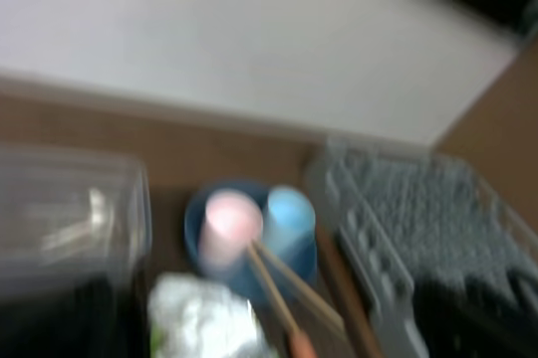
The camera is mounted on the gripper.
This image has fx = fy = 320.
Q: Tell me which way, left or right, the TCP should go for the blue plate at pixel (x=242, y=282).
A: Left
Q: Looking at the gripper, is the pink cup at pixel (x=233, y=222) off to its left or its right?
A: Left
Q: Operator check: the light blue cup at pixel (x=288, y=212) left or right of TCP?
A: Right
Q: In the direction the fingers point, how far is the pink cup at pixel (x=233, y=222) ahead of the jaws? No need to be exact.
A: 290 millimeters
